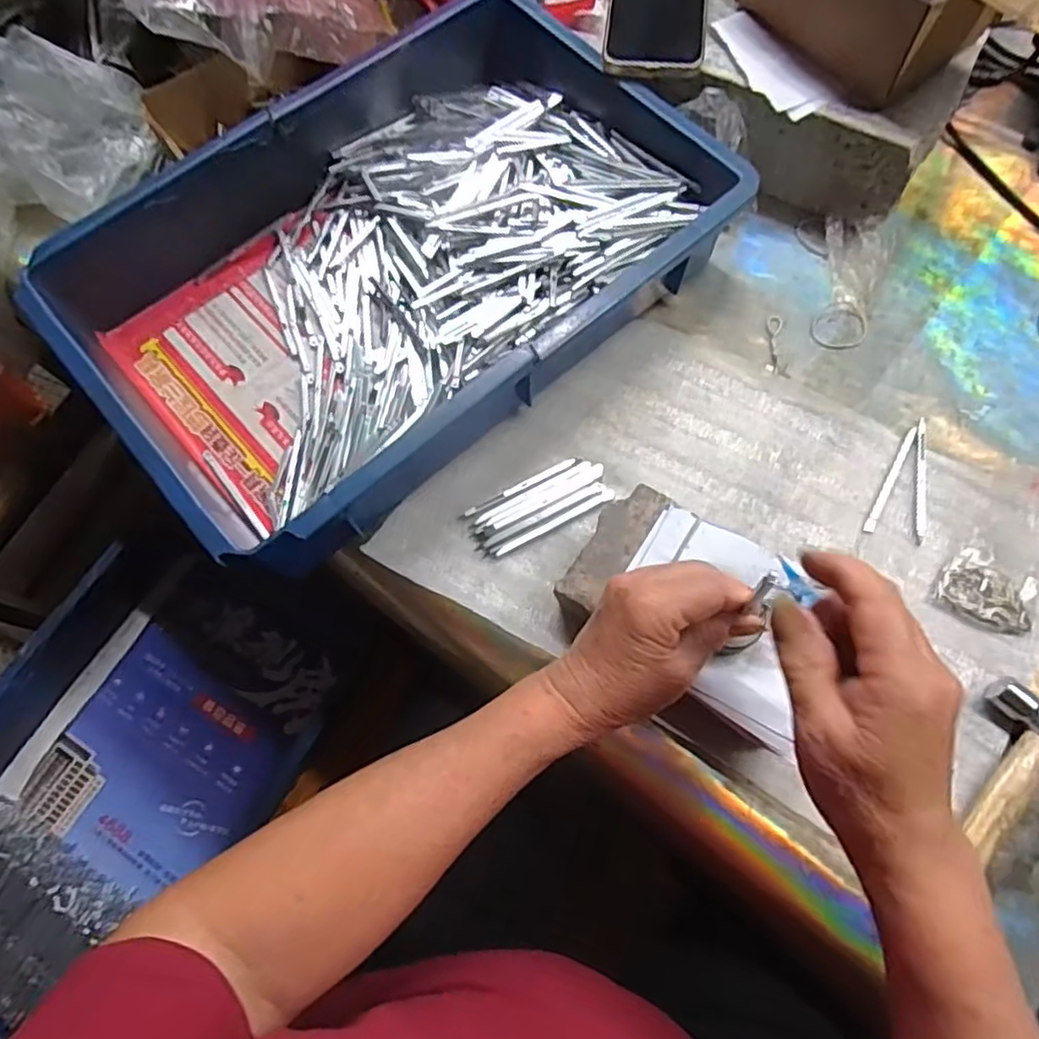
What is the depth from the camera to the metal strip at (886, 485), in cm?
46.3
